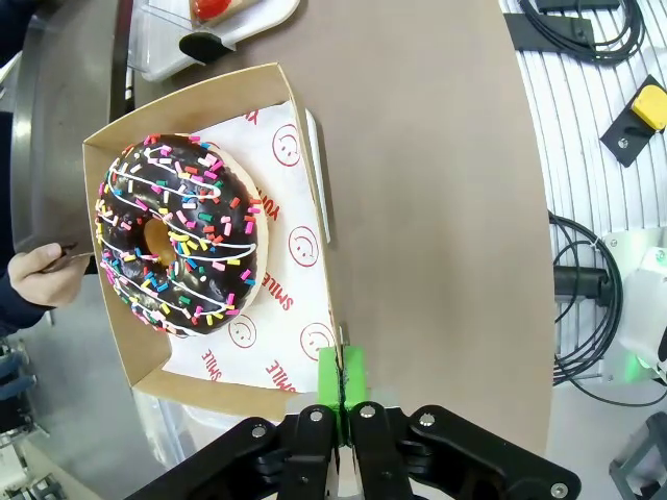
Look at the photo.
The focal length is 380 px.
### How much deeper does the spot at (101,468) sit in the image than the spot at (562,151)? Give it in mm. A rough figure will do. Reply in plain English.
I'd say 2093 millimeters.

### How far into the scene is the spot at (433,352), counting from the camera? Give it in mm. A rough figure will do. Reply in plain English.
424 millimeters, roughly.

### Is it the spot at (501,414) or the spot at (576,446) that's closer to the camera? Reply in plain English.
The spot at (501,414) is the nearer one.

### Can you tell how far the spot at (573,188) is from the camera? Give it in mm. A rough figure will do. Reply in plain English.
461 millimeters or so.

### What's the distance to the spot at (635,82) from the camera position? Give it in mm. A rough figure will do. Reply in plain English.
Approximately 390 millimeters.

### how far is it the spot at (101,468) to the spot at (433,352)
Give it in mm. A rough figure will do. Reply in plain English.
Approximately 3551 millimeters.

